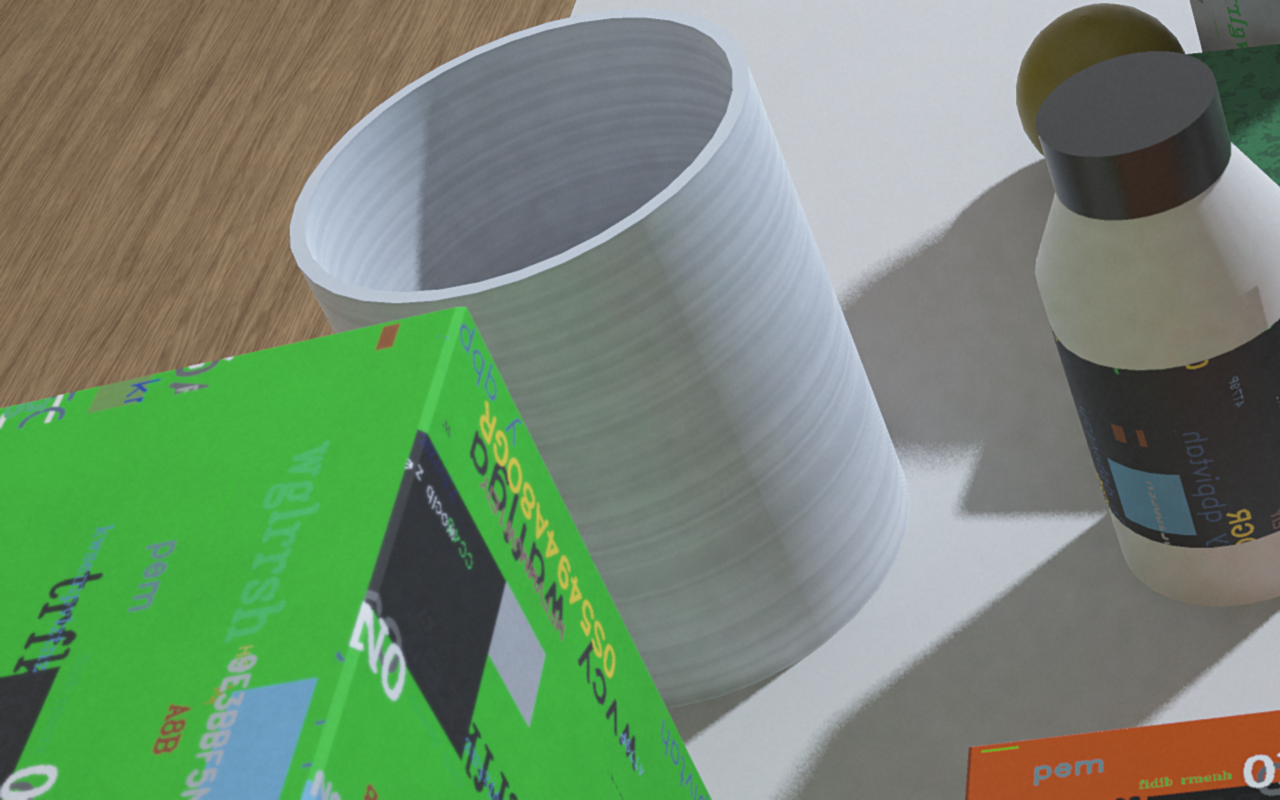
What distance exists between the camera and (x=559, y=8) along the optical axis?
2.45 meters

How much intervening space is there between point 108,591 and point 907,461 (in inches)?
10.92

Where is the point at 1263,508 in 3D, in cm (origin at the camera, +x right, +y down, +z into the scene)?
(11.0, 1.9, 41.0)

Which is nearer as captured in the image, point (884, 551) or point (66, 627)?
point (66, 627)

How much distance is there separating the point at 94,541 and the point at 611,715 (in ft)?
0.21

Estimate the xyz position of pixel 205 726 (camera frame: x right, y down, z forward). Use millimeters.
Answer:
(-39, 30, 211)

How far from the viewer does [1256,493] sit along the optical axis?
1.338ft

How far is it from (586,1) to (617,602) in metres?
0.32

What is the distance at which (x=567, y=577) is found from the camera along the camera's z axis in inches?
10.48

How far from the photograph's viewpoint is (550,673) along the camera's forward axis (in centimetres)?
25.6

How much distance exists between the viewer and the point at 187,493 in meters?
0.24

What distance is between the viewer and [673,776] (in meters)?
0.29

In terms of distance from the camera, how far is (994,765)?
36.2cm

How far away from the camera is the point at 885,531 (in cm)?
46.2

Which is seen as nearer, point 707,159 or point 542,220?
point 707,159

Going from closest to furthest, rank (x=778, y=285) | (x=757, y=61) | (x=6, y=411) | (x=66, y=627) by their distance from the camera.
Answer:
(x=66, y=627)
(x=6, y=411)
(x=778, y=285)
(x=757, y=61)

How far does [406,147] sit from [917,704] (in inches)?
5.89
